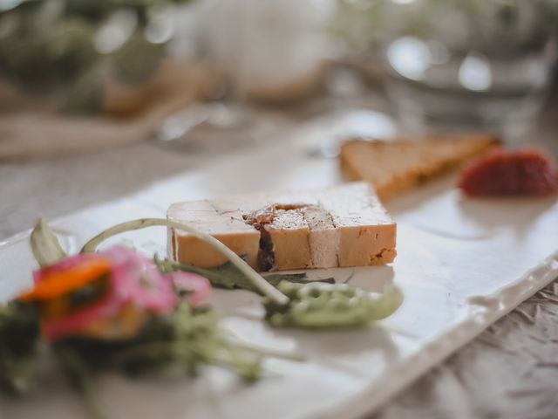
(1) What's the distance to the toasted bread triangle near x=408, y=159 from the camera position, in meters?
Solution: That's 0.410 m.
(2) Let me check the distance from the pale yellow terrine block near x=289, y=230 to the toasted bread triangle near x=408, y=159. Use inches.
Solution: It's about 4.4 in.
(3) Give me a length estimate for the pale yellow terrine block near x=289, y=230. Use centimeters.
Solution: Looks like 7.4 cm.
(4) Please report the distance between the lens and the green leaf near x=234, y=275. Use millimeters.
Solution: That's 303 mm.
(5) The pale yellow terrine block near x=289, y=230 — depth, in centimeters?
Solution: 31.3 cm or so.
